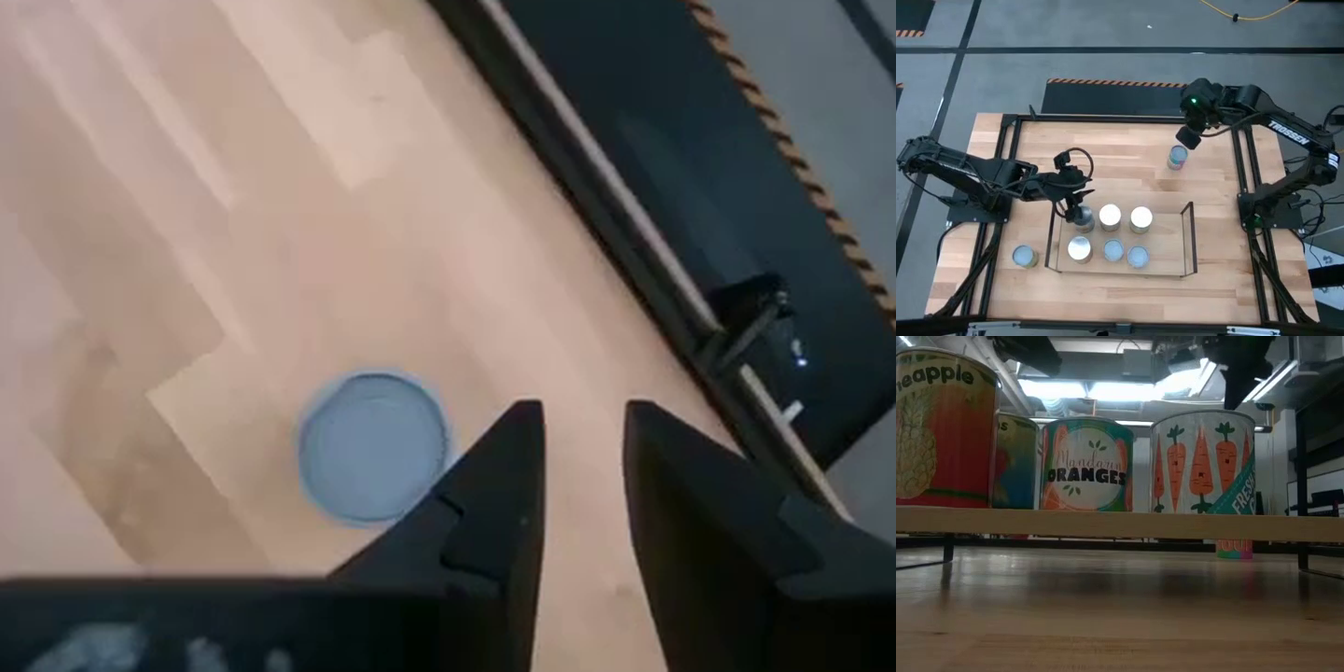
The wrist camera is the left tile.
What's the fingertip-to-target distance if the target is the blue lid @ 374,447 in cm? Answer in a sentence.
The separation between the fingertips and the blue lid @ 374,447 measures 19.8 centimeters.
